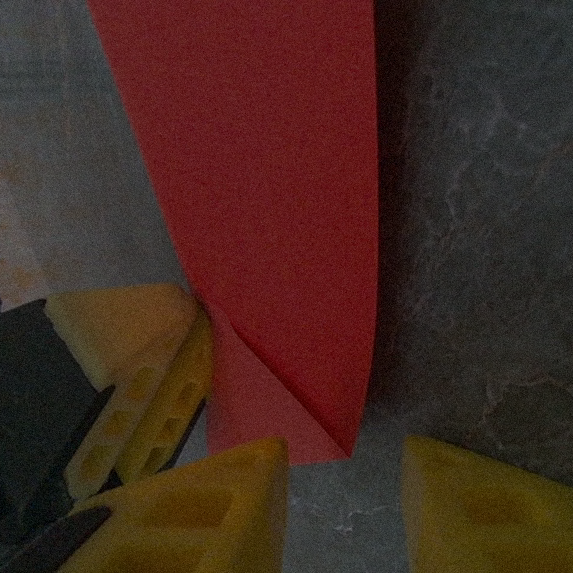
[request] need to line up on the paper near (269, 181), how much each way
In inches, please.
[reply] 0.6 left and 1.9 up
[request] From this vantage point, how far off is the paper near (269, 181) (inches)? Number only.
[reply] 3.8
